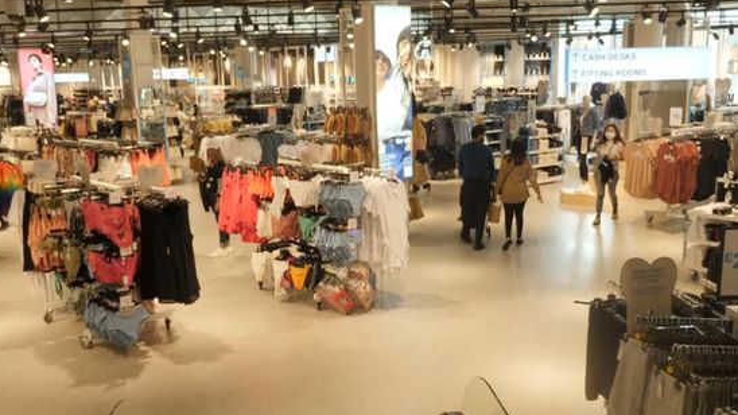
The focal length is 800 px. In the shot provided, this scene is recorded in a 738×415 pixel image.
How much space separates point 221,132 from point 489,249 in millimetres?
6524

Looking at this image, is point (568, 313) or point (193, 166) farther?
point (193, 166)

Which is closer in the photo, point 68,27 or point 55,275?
point 55,275

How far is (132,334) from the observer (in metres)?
6.97

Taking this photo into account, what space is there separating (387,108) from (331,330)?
4506mm

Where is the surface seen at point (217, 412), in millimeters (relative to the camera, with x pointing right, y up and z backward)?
(-1097, -1487, -5765)

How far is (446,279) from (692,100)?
14.7 m

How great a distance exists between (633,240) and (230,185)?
220 inches

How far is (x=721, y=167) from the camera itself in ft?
38.0

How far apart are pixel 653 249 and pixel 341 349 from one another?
5270mm

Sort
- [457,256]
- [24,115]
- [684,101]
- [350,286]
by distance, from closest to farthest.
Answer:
1. [350,286]
2. [457,256]
3. [684,101]
4. [24,115]

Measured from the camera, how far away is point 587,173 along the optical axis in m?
16.6

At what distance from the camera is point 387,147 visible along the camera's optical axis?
11261mm

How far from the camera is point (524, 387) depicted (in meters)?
6.02

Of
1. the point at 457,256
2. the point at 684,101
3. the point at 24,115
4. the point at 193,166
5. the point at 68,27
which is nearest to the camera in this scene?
the point at 457,256

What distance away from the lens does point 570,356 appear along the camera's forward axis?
6.63 meters

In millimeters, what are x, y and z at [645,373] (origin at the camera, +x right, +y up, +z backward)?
(1140, -685, -3265)

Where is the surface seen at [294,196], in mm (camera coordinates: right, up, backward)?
(-736, 112, -7917)

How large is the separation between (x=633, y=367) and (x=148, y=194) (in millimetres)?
5076

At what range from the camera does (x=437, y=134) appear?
1596cm

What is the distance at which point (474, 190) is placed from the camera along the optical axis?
10.8 m

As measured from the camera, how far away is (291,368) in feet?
21.5

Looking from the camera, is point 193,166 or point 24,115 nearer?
point 193,166
